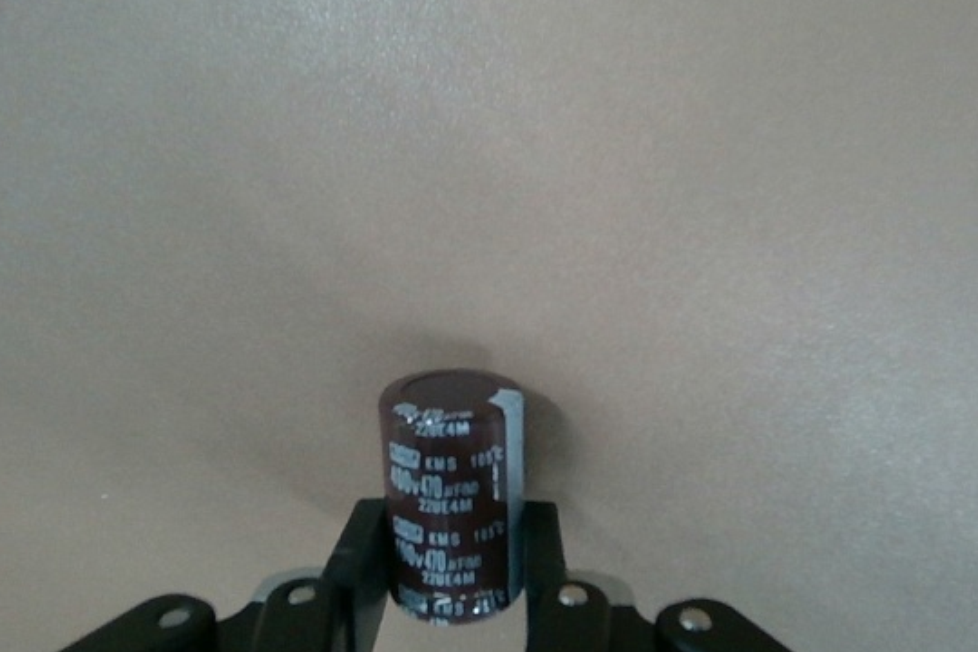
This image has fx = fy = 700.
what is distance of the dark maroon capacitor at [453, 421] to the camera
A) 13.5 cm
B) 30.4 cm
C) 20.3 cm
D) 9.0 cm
A) 13.5 cm

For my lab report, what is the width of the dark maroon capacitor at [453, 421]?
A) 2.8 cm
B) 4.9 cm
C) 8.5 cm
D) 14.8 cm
A) 2.8 cm

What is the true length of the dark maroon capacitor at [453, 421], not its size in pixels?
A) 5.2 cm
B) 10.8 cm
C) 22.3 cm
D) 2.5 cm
A) 5.2 cm

